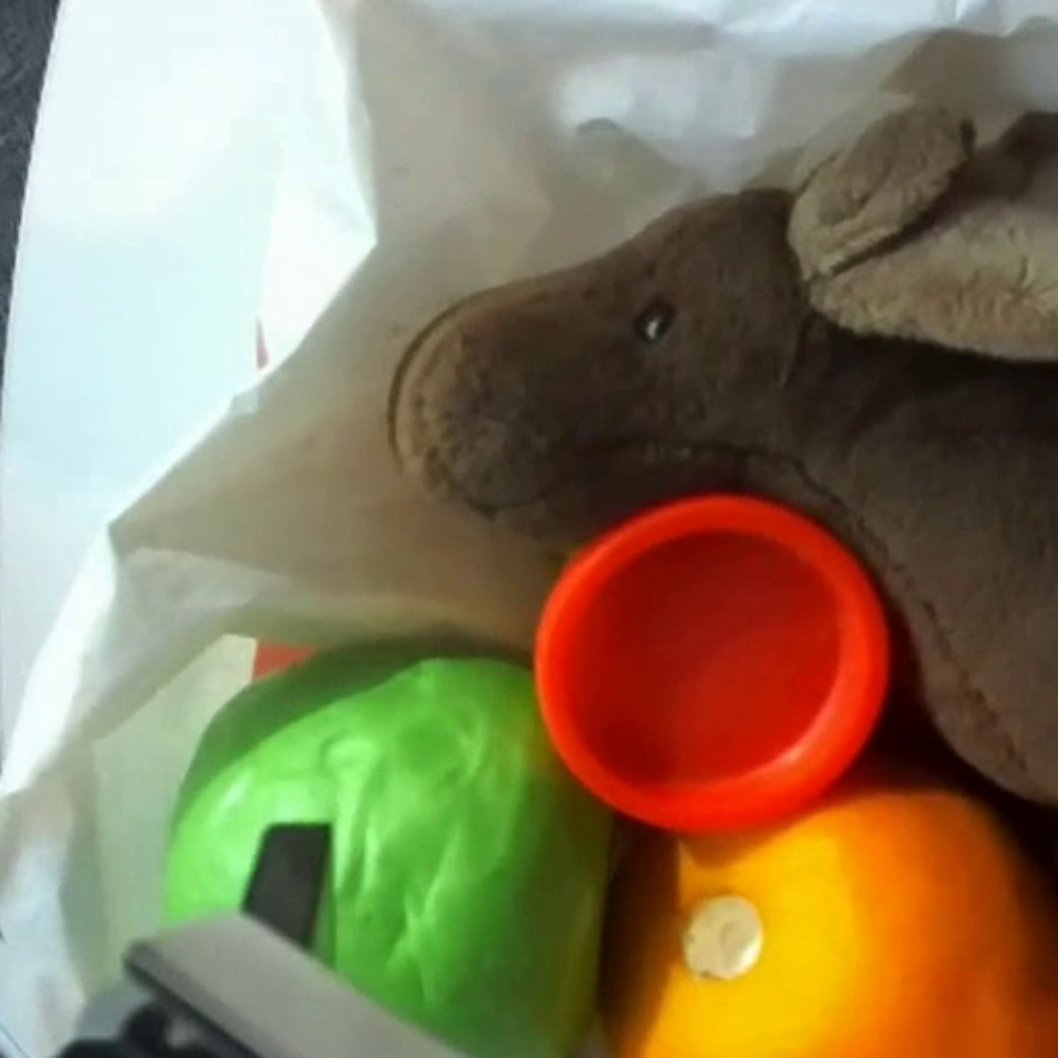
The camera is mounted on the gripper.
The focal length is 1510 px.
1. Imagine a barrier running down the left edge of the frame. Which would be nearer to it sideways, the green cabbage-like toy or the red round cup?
The green cabbage-like toy
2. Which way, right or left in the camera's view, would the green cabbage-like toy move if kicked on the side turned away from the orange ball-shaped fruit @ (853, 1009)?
Right
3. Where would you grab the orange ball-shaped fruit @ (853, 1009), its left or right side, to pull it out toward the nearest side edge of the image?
Right
